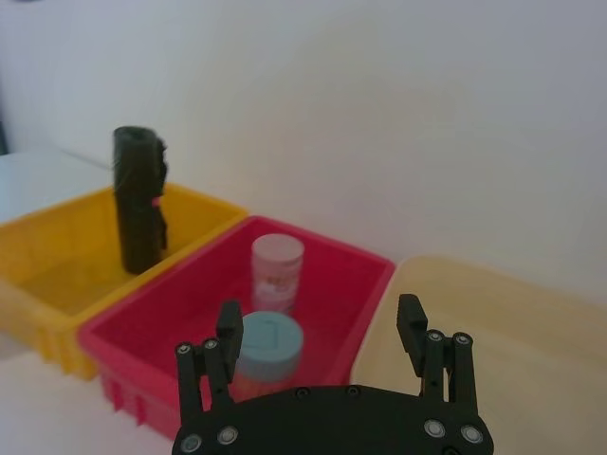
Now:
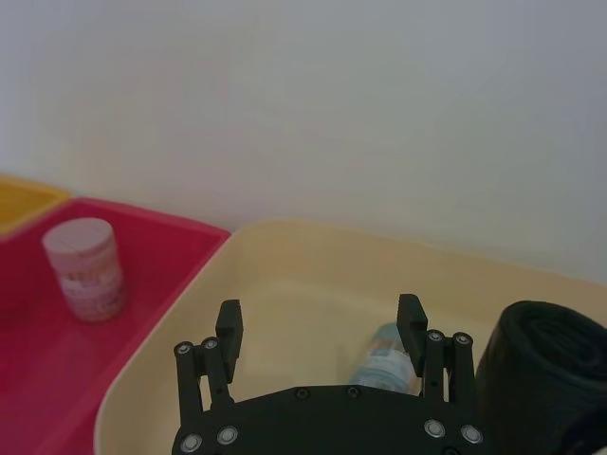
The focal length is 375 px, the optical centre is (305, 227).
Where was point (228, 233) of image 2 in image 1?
[392, 263]
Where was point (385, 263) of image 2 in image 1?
[527, 310]
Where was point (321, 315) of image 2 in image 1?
hidden
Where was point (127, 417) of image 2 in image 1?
hidden
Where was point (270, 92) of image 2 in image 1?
[436, 147]
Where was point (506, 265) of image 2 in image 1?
out of view
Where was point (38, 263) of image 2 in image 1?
[226, 266]
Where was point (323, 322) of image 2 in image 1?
hidden
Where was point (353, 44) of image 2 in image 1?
[524, 116]
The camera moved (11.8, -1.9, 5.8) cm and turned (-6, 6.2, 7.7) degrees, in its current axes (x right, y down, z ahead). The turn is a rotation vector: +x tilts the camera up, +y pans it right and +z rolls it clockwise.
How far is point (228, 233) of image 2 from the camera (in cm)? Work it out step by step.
Match in image 1: (392, 263)
Lens distortion: small
Corrected for the turn = (392, 263) rotated by (6, -6.2, -7.7) degrees = (351, 214)
Parallax in x = 351 − 228 = 123 px
Pixels from centre = 351 − 305 = 46 px
Depth = (focal length × move right − pixels from centre × move ahead) / parallax = (375 × 11.8 − 46 × 5.8) / 123 = (4425 − 266.8) / 123 = 4158.2 / 123 = 33.8 cm
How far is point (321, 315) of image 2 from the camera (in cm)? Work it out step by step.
Match in image 1: hidden, so can't triangulate
Depth by eye ≈ 35.5 cm
